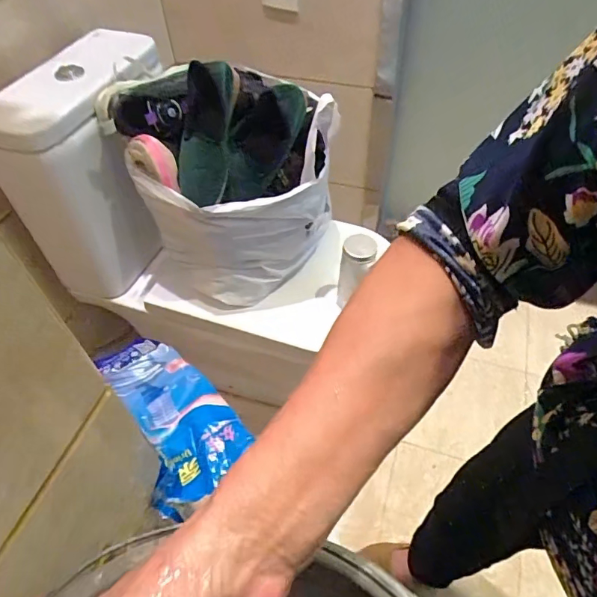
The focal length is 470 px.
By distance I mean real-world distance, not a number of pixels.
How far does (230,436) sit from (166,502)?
80 mm

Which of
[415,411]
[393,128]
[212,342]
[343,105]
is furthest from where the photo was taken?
[393,128]

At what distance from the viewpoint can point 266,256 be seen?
0.84 metres

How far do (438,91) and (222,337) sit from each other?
1.02m

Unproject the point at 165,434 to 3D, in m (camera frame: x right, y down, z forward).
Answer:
(-0.129, 0.132, 0.453)

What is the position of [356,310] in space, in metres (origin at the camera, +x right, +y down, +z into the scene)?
(0.032, 0.006, 0.258)

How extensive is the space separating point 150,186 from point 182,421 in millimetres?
441

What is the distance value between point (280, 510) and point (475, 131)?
5.789ft

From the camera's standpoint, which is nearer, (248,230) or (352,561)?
(352,561)

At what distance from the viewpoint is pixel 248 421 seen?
1.40 meters

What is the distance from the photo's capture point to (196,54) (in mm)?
1556

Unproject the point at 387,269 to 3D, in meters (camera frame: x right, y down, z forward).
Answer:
(0.052, -0.017, 0.271)

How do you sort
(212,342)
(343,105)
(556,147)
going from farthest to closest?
(343,105) → (212,342) → (556,147)

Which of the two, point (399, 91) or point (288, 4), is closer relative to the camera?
point (288, 4)

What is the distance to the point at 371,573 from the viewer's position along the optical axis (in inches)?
9.83

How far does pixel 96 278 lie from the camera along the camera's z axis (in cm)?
99.2

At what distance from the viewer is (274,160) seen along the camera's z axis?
799mm

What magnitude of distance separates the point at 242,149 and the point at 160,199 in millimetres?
158

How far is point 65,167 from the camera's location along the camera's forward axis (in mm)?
776

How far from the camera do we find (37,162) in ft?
2.49

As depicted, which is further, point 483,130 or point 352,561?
point 483,130

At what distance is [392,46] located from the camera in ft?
3.75

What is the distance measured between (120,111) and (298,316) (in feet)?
1.50
